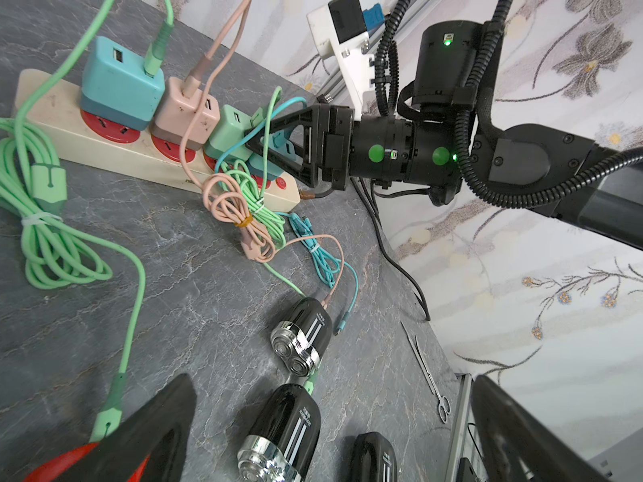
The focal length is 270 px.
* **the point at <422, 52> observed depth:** 214 millimetres
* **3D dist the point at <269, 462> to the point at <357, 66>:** 292 millimetres
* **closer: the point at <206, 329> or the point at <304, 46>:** the point at <206, 329>
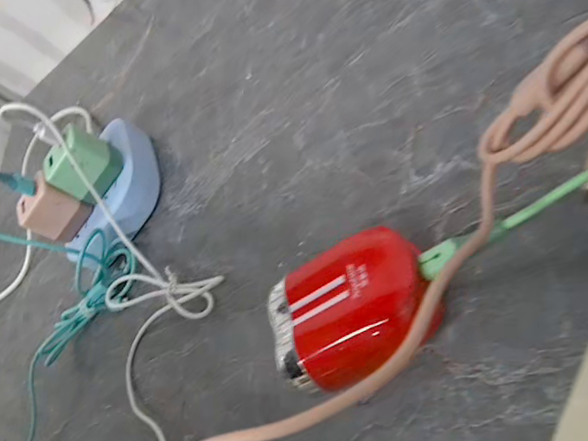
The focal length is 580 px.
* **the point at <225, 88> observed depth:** 430 millimetres
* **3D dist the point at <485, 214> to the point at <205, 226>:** 181 millimetres
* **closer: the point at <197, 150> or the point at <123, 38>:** the point at <197, 150>
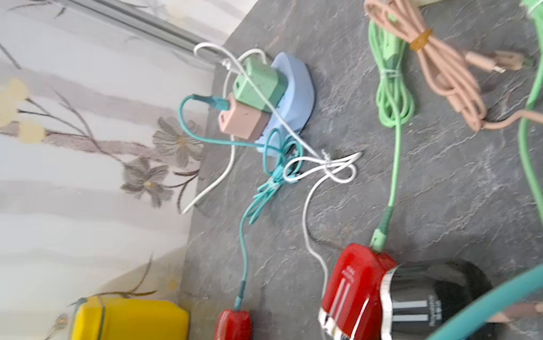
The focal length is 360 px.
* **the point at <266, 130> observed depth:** 443 millimetres
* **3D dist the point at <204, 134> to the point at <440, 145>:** 697 millimetres
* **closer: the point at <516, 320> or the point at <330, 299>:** the point at <516, 320>
